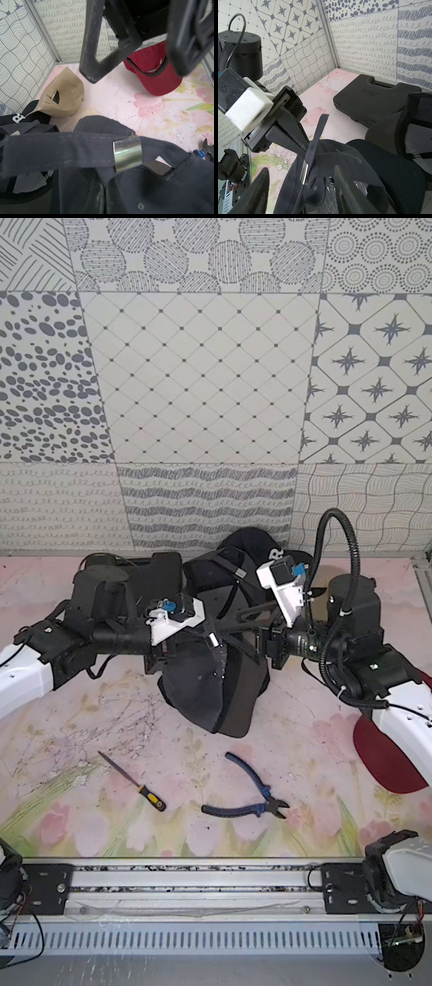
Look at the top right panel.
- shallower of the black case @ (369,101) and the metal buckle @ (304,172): the metal buckle
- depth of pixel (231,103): 0.083 meters
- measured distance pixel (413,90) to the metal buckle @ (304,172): 0.445 meters
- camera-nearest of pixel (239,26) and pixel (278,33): pixel (239,26)
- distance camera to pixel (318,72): 0.838 meters
